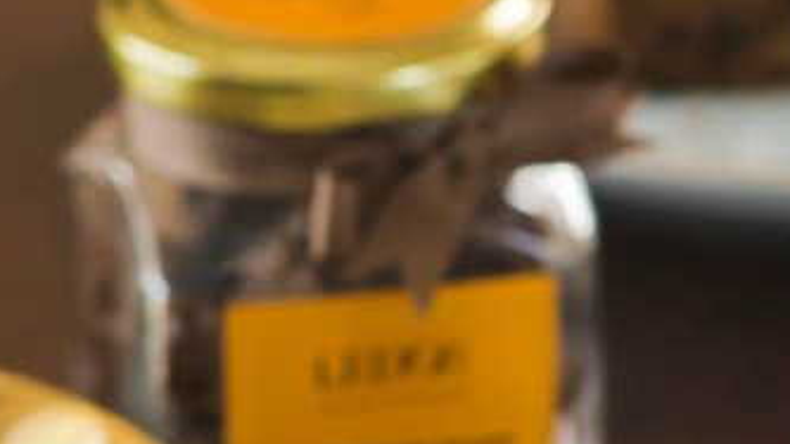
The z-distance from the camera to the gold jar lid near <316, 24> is 845 millimeters.
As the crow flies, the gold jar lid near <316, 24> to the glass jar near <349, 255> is 40 millimeters.
